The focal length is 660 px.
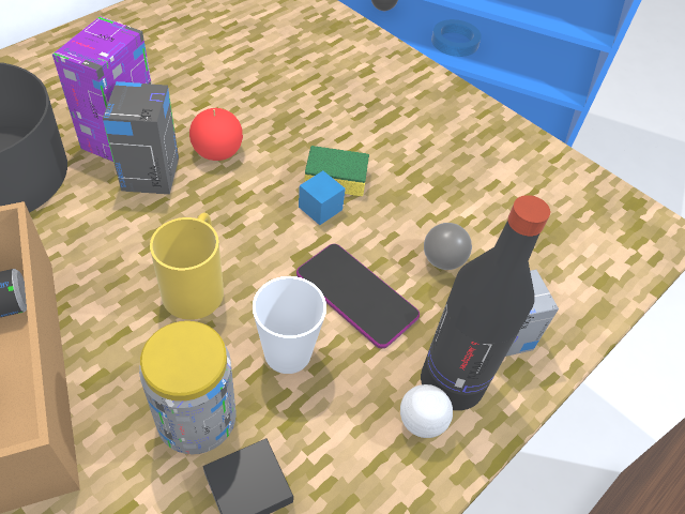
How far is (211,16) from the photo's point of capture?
1199mm

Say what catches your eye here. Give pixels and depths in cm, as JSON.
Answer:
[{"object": "ball", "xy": [426, 411], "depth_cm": 69.9}, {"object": "cup", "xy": [288, 316], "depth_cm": 77.7}, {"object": "box", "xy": [141, 137], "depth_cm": 84.3}]

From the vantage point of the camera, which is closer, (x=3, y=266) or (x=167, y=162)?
(x=3, y=266)

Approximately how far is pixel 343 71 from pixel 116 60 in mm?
409

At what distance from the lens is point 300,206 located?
3.039 ft

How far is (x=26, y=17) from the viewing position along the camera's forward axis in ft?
3.588

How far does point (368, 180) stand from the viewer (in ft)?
3.200

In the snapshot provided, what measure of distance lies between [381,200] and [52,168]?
0.455 m

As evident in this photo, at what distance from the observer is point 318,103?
3.522 feet

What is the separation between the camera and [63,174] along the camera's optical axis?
923mm

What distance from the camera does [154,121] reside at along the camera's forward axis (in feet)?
2.697

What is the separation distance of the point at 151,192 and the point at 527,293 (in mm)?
550

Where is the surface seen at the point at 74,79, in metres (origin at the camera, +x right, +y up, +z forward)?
(-0.351, 0.232, 0.856)

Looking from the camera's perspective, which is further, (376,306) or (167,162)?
(167,162)

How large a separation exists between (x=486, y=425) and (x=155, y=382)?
373 millimetres

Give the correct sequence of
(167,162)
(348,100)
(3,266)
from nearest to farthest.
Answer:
1. (3,266)
2. (167,162)
3. (348,100)

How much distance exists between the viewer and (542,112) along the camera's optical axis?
5.399ft

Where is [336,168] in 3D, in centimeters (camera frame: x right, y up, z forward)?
(-0.9, 12.5, 93.6)
